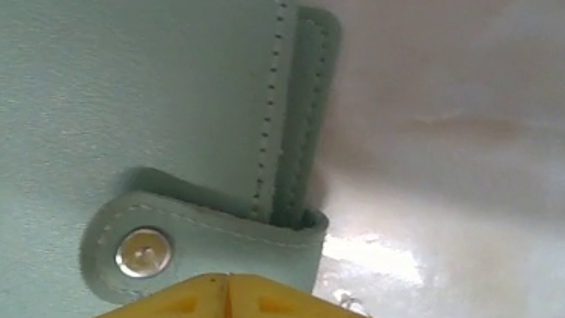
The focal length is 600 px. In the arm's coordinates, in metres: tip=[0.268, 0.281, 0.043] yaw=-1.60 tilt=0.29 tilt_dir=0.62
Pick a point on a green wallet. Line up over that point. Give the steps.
Green wallet: at (87, 101)
Spot straight below the gripper: (244, 252)
Gap right in the picture ≈ -0.028 m
Gap up in the picture ≈ 0.027 m
Picture right, in the arm's axes = (cos(yaw), sin(yaw)) = (cos(-1.60), sin(-1.60)) = (-0.029, -1.000)
Picture up, in the arm's axes = (-sin(yaw), cos(yaw)) = (1.000, -0.029)
Move = gap right * picture right + gap up * picture up = -0.028 * (-0.029, -1.000) + 0.027 * (1.000, -0.029) = (0.028, 0.027) m
New position = tip + move = (0.268, 0.281) + (0.028, 0.027) = (0.296, 0.308) m
Distance to move = sqrt(0.028^2 + 0.027^2) = 0.039 m
Lined up to begin with (within 0.02 m)? 0.039 >= 0.02, so no
